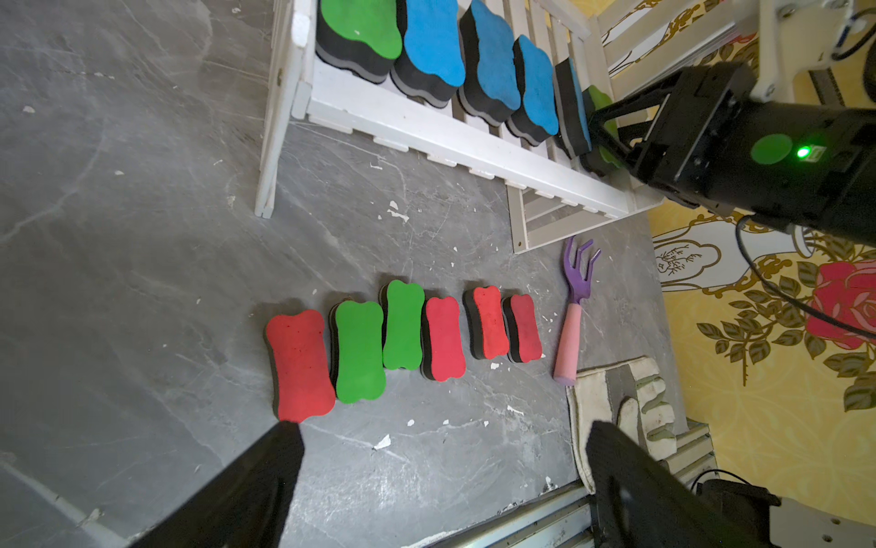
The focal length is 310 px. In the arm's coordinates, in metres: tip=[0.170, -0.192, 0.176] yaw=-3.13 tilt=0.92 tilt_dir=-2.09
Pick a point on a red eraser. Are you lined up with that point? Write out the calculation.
Red eraser: at (299, 366)
Where the gripper would land if lowered straight down: (319, 395)
Offset right in the picture ≈ -0.016 m
Offset up in the picture ≈ 0.019 m
Picture right, in the arm's axes = (cos(yaw), sin(yaw)) = (cos(-3.13), sin(-3.13)) = (-1.000, -0.012)
Picture up, in the arm's axes = (-sin(yaw), cos(yaw)) = (0.012, -1.000)
Move = offset right * picture right + offset up * picture up = -0.016 * (-1.000, -0.012) + 0.019 * (0.012, -1.000) = (0.016, -0.019) m
Goal = tip + move = (0.170, -0.192) + (0.016, -0.019) = (0.186, -0.211) m
Length of the move = sqrt(0.016^2 + (-0.019)^2) = 0.025 m
Lined up (within 0.02 m)? 0.025 >= 0.02, so no
